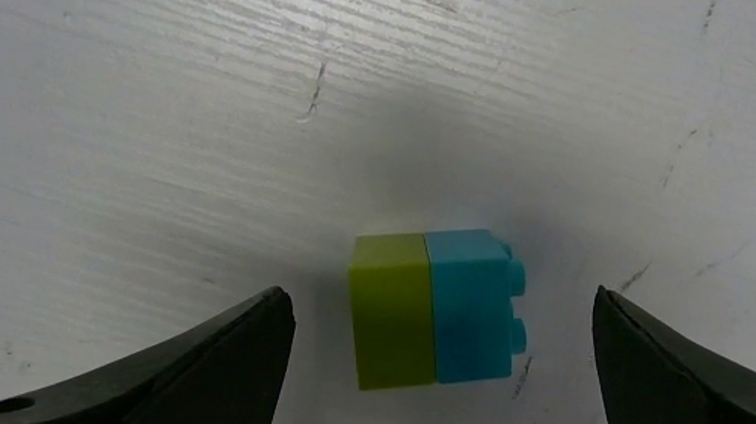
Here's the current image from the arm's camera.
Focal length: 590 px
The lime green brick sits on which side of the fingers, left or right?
left

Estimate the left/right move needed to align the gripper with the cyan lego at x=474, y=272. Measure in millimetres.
right 8

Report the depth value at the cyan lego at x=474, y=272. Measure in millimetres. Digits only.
140

